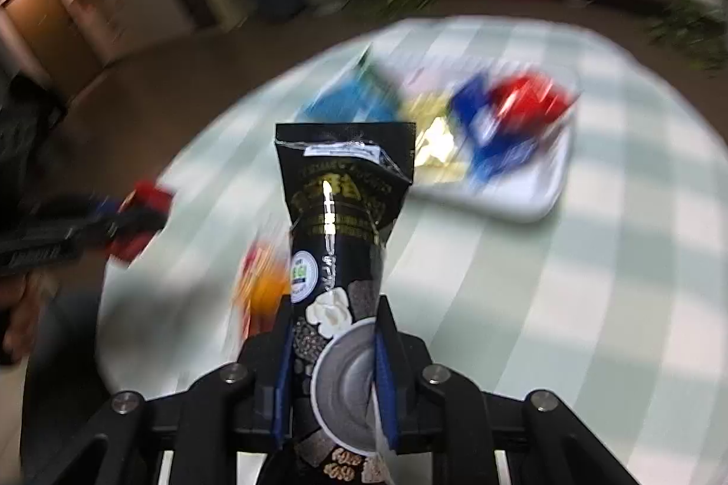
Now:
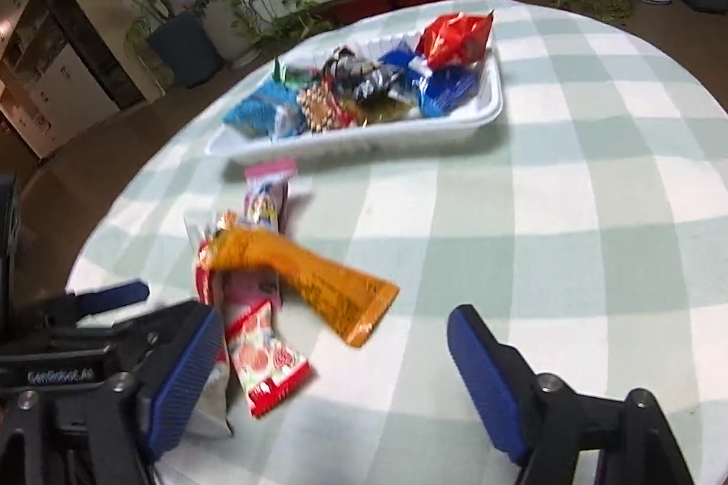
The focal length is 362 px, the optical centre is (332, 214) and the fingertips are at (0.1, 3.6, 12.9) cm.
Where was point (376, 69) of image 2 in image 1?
[445, 112]
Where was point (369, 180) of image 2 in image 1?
[418, 221]
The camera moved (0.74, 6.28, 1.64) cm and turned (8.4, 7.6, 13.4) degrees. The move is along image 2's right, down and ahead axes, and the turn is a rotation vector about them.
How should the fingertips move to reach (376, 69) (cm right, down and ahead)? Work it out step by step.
Same point in image 1: (445, 112)
Lens distortion: small
With the camera's turn undone = (445, 112) rotated by (-8.4, -7.6, -13.4) degrees = (373, 153)
Disparity in y = 153 - 69 = 84 px
Pixels from centre = 153 - 214 = -61 px
Depth = (focal length * move down - pixels from centre * move ahead) / disparity = (362 * 6.28 - (-61) * 1.64) / 84 = (2273.36 - (-100.04)) / 84 = 2373.4 / 84 = 28.3 cm
Right of the camera: about 3.7 cm
Down from the camera: about -12.0 cm
From the fingertips = (right, down, depth) - fingertips = (3.7, -12.0, 28.3) - (0.1, 3.6, 12.9) = (3.6, -15.6, 15.4) cm
Between the fingers? no
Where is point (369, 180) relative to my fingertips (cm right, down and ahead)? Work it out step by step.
Same point in image 1: (418, 221)
Lens distortion: small
With the camera's turn undone = (418, 221) rotated by (-8.4, -7.6, -13.4) degrees = (375, 259)
Disparity in y = 259 - 180 = 79 px
Pixels from centre = 259 - 214 = 45 px
Depth = (focal length * move down - pixels from centre * move ahead) / disparity = (362 * 6.28 - 45 * 1.64) / 79 = (2273.36 - 73.8) / 79 = 2199.56 / 79 = 27.8 cm
Right of the camera = (x - centre x) * depth / focal length = (369 - 332) * 27.8 / 362 = 2.8 cm
Down from the camera = (y - centre y) * depth / focal length = (180 - 214) * 27.8 / 362 = -2.6 cm
From the fingertips = (right, down, depth) - fingertips = (2.8, -2.6, 27.8) - (0.1, 3.6, 12.9) = (2.7, -6.2, 14.9) cm
Between the fingers? no
